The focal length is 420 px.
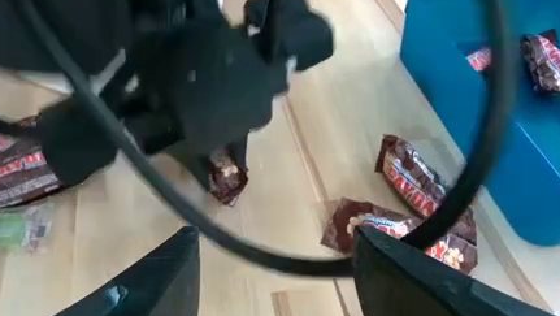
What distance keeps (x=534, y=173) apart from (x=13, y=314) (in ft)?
1.151

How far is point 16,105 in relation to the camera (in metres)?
0.372

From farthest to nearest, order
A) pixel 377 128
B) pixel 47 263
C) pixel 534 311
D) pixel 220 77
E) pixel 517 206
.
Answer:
pixel 377 128
pixel 517 206
pixel 47 263
pixel 220 77
pixel 534 311

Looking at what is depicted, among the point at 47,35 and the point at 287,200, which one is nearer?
the point at 47,35

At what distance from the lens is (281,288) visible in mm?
282

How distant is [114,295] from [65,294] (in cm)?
24.0

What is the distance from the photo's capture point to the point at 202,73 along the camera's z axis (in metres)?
0.193

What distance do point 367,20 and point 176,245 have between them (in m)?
0.446

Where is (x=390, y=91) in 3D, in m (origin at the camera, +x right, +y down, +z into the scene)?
(0.104, -0.062, 0.414)

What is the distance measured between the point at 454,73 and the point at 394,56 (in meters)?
0.100

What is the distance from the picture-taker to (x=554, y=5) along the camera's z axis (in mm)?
457

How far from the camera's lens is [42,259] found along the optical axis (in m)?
0.281

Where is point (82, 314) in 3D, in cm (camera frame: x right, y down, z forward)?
(-2.9, 2.3, 6.0)

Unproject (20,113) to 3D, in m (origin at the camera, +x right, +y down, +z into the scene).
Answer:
(-0.233, -0.040, 0.366)

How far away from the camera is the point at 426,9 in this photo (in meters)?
0.381

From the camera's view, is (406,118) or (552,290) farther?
(406,118)

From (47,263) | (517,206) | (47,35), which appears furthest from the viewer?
(517,206)

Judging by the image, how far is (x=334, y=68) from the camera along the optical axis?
431mm

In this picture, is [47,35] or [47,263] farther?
[47,263]

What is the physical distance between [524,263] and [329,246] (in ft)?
0.450

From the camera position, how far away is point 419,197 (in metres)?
0.311

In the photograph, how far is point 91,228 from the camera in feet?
0.982

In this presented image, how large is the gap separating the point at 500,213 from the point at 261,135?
19.7 cm
